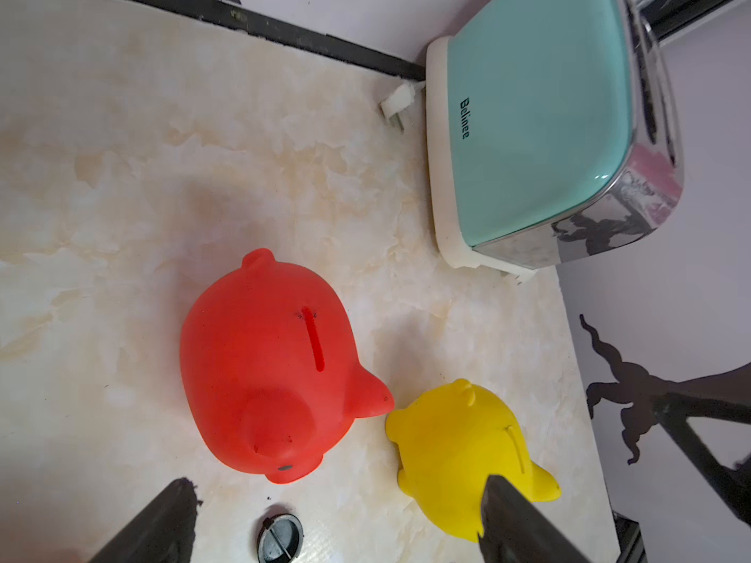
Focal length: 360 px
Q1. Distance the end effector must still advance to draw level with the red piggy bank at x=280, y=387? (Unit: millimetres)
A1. Roughly 70 millimetres

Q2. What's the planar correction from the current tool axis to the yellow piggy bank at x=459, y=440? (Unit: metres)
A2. Right 0.095 metres / down 0.125 metres

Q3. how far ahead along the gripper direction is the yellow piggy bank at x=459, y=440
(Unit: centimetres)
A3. Roughly 13.4 centimetres

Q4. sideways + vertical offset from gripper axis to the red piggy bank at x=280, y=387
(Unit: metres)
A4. Left 0.026 metres / down 0.023 metres

